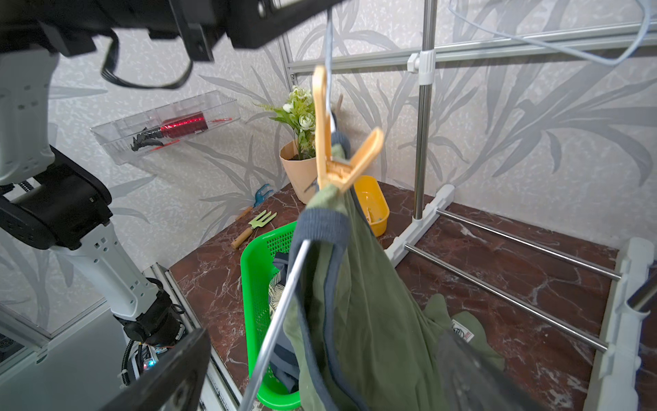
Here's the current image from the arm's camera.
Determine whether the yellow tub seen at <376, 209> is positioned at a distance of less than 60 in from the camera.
Yes
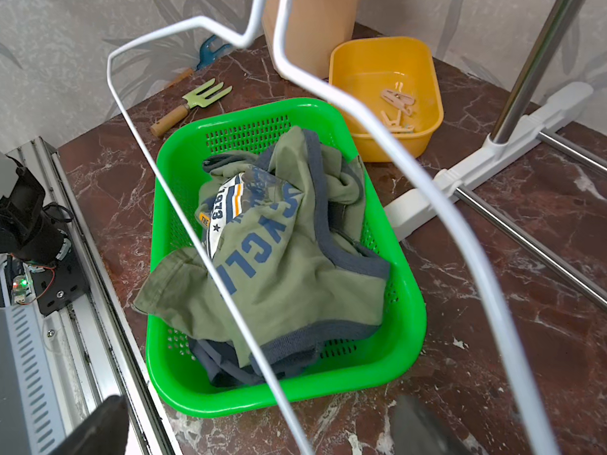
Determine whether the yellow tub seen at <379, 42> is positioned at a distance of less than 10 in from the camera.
No
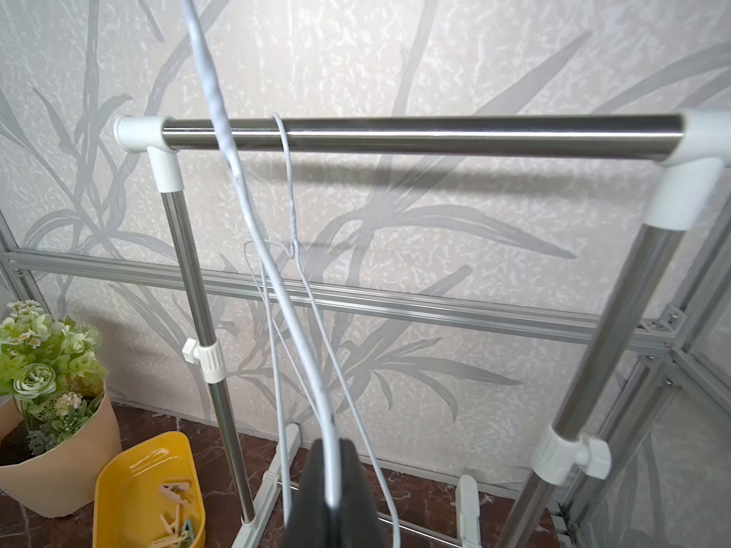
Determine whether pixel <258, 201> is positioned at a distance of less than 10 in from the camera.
No
